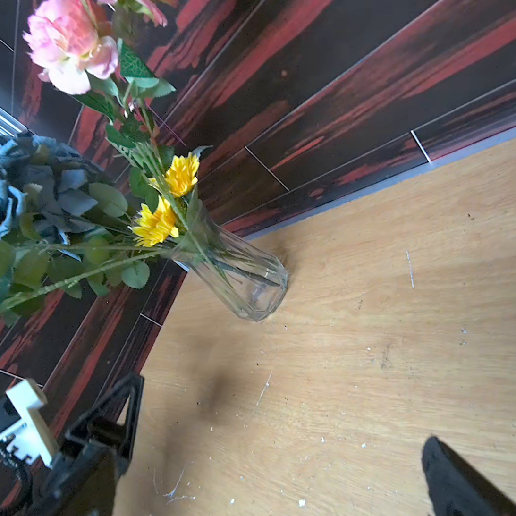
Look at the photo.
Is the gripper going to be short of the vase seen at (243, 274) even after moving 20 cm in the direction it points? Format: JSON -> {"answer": true}
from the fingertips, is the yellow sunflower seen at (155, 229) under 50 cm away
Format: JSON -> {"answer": true}
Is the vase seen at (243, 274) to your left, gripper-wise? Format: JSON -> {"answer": true}
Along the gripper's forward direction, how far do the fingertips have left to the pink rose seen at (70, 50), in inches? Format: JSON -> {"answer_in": 9.0}
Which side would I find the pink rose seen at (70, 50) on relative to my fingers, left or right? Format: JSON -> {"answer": "left"}
